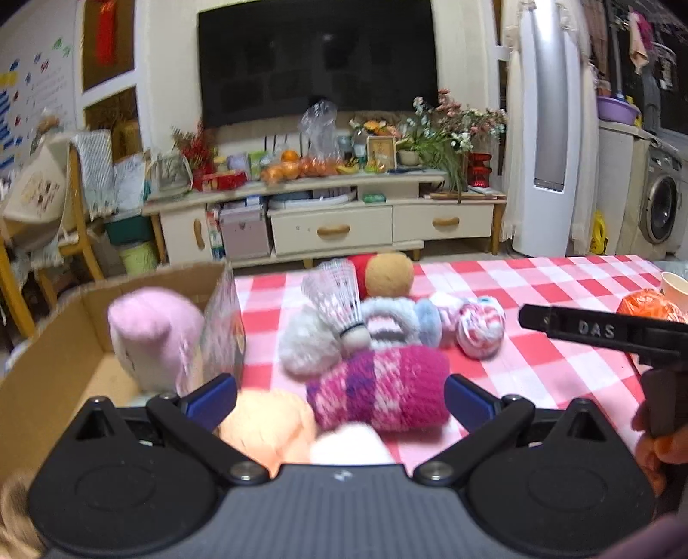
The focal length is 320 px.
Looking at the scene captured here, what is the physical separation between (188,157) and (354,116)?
2.628 feet

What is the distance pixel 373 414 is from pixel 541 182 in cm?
149.2

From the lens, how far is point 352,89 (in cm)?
124.6

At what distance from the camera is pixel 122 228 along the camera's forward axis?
1237 millimetres

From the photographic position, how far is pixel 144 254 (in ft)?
4.285

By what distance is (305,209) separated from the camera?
1.276 meters

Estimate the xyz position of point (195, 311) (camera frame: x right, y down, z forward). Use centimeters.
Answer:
(-11.8, 0.9, 23.7)

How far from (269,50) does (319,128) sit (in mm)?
509

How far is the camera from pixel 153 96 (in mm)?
1164

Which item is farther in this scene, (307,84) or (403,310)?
(307,84)

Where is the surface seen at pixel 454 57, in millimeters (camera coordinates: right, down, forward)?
(572, -1240, 1213)

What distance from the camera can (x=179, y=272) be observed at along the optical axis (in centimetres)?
29.3

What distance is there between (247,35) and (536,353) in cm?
162.3

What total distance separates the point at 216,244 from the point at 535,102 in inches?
62.42

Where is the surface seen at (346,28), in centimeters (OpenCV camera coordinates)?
(1.8, -125.3, 108.2)

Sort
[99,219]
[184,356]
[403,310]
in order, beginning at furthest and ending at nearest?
1. [99,219]
2. [403,310]
3. [184,356]

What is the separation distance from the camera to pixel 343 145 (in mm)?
1373

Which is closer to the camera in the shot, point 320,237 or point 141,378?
point 141,378

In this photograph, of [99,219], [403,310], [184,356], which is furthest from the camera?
[99,219]

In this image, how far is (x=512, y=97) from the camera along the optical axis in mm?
1100

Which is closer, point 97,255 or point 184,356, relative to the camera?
point 184,356

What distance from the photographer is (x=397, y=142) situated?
1.363m

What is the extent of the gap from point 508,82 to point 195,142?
151.8 cm
